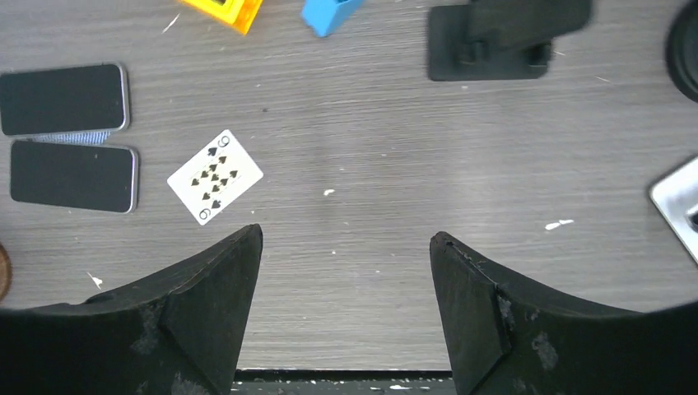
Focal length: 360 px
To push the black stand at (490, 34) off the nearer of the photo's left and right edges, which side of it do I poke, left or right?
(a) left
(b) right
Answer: a
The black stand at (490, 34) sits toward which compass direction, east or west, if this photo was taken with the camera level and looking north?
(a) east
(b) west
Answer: a
